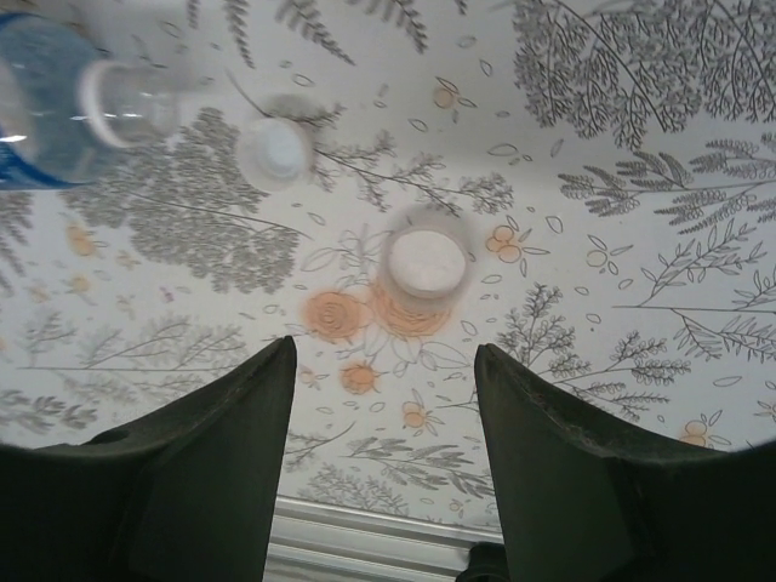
1. How broad is the white cap at (273, 150), in centimeters? No need to be exact. Reply in plain English.
About 3 centimetres.
2. How far into the scene is the bottle at (76, 108), counting from the camera, in centimeters? No need to be exact. Reply in plain English.
The bottle at (76, 108) sits about 19 centimetres away.
3. What's the depth to the white cap at (273, 150), in centimeters? No need to be exact. Reply in plain English.
That's 20 centimetres.
